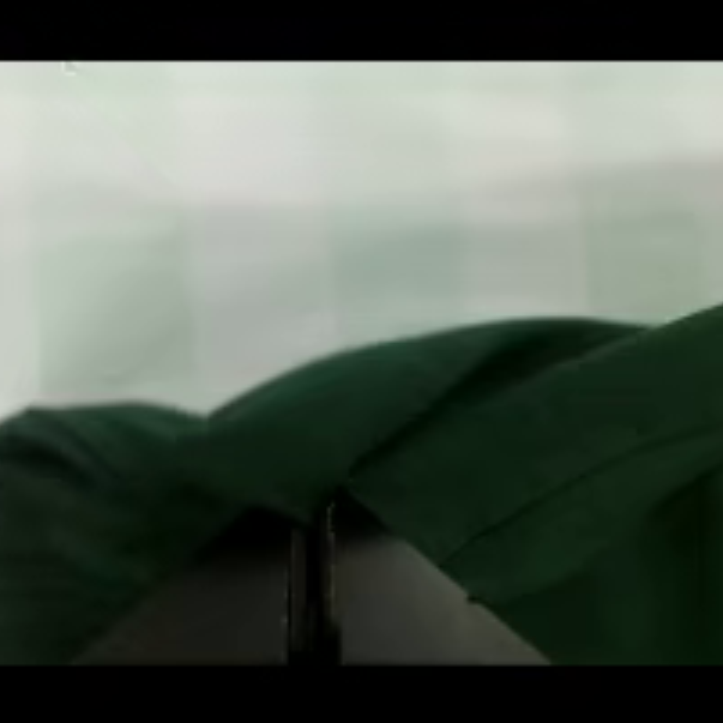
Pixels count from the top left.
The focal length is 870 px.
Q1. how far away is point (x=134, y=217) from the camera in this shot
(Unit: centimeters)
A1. 22.0 cm, roughly.

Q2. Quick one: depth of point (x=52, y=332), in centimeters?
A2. The camera is 21.1 cm from point (x=52, y=332).

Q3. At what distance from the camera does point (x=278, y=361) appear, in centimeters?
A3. Roughly 22.6 cm.

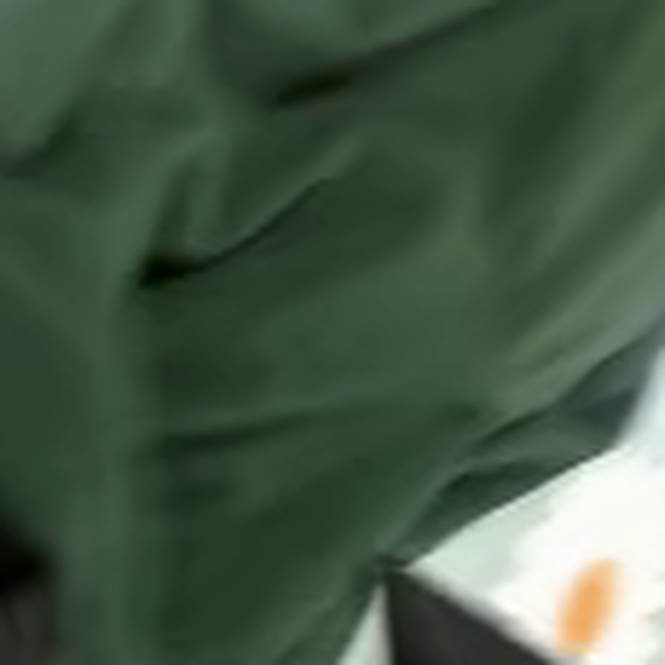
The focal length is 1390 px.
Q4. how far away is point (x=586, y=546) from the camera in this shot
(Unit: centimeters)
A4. 48.9 cm, roughly.

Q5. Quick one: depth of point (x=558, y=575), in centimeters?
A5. The camera is 48.0 cm from point (x=558, y=575).

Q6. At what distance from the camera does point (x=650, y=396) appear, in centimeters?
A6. Roughly 49.6 cm.

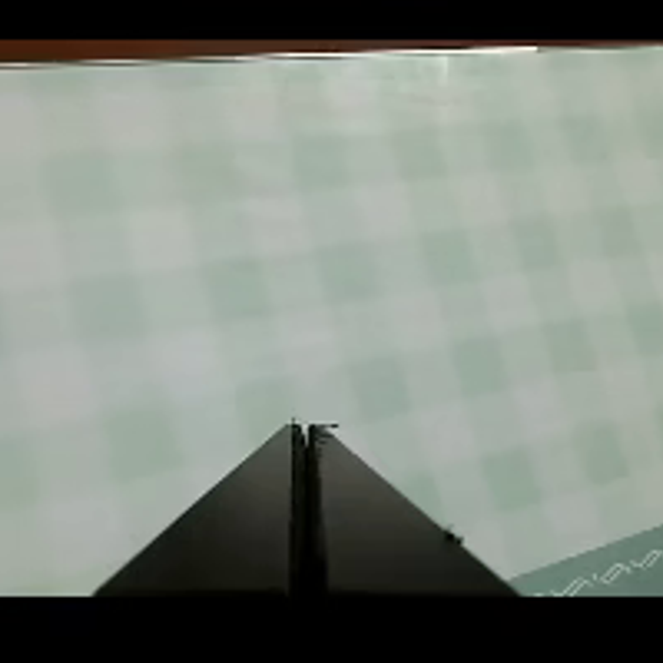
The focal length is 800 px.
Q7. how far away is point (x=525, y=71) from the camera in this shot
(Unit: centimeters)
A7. 60.8 cm, roughly.

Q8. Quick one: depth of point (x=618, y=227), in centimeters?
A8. The camera is 60.9 cm from point (x=618, y=227).

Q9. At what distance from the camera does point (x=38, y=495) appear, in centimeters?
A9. Roughly 41.2 cm.

